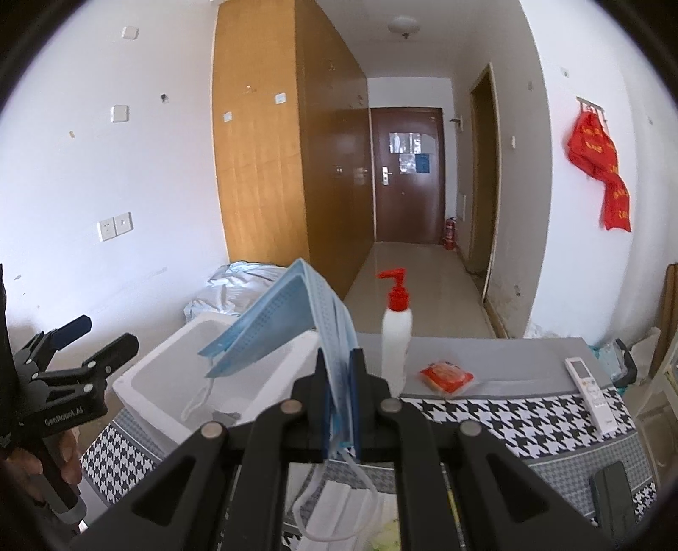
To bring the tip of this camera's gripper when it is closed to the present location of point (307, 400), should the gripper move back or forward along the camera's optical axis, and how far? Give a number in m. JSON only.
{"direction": "back", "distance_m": 0.045}

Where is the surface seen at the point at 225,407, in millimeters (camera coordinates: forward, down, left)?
(335, 179, 172)

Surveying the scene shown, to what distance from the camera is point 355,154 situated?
2.380 metres

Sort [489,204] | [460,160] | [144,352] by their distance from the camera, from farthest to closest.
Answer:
[460,160] → [489,204] → [144,352]

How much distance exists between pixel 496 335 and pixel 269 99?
2.089 m

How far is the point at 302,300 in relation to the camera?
139mm

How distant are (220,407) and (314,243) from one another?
4.187ft

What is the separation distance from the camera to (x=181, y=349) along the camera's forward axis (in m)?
0.264

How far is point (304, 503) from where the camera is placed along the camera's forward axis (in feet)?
0.732

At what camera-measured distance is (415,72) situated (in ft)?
8.261

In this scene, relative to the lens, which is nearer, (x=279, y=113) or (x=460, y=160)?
(x=279, y=113)

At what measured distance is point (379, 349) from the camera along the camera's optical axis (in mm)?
485

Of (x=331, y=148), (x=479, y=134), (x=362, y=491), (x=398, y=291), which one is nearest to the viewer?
(x=362, y=491)

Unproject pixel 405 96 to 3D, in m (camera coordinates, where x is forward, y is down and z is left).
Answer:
(2.825, -2.701, -0.928)

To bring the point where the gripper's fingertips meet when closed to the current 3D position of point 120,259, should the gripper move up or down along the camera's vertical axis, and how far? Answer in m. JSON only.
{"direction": "up", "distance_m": 0.165}

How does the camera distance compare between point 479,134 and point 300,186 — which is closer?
point 300,186

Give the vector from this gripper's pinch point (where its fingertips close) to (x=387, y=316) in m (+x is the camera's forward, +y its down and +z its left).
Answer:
(0.203, 0.000, -0.062)

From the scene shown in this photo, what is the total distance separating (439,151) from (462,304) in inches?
91.14

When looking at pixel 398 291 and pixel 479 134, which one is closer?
pixel 398 291

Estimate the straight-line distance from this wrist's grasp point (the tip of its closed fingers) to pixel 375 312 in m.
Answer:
1.954

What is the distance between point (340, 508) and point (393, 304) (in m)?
0.262

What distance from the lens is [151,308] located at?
102.6 cm

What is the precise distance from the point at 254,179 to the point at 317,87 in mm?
743

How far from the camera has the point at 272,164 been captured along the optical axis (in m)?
1.273

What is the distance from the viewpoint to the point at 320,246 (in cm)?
163.9

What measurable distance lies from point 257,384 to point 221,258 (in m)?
1.420

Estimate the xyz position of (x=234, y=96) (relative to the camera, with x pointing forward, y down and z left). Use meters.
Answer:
(1.124, -1.128, 0.615)
